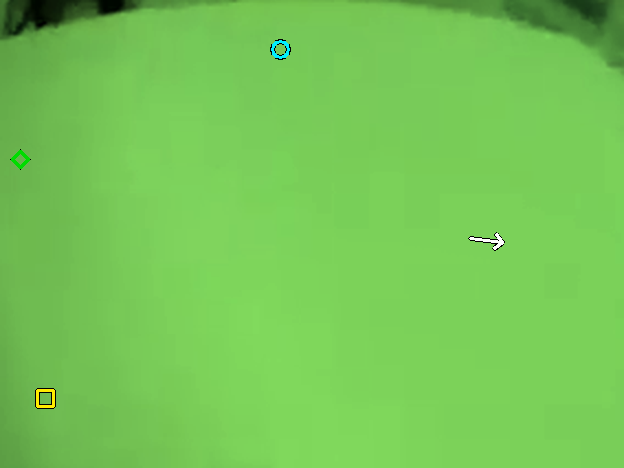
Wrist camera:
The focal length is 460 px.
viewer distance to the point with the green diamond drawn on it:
0.204 m
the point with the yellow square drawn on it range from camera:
0.137 m
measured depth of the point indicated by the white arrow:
0.251 m
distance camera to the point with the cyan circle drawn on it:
0.326 m
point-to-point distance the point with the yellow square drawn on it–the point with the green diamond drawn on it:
0.131 m
